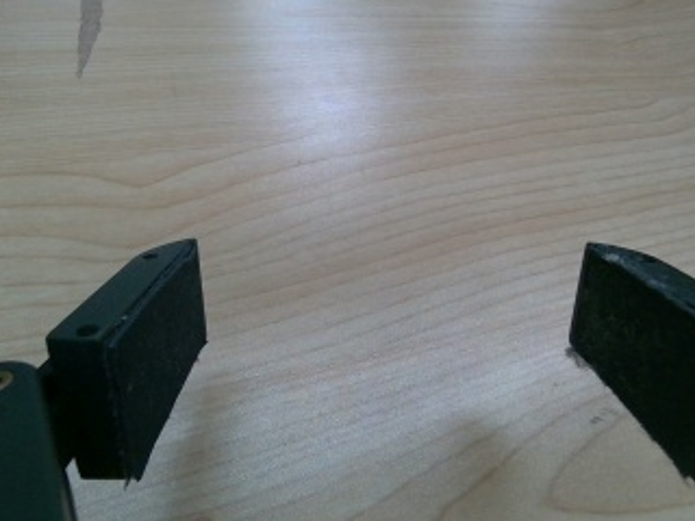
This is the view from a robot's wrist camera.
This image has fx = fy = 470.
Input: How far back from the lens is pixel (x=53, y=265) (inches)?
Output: Close to 4.8 inches.
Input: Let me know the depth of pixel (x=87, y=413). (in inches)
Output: Somewhere near 2.5 inches.
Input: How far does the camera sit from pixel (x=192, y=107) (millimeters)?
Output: 171 millimeters from the camera.
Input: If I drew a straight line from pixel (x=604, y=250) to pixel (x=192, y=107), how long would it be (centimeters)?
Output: approx 14.5 centimeters
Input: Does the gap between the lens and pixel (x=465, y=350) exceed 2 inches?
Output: yes
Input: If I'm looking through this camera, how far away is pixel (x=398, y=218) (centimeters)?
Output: 14.7 centimeters.
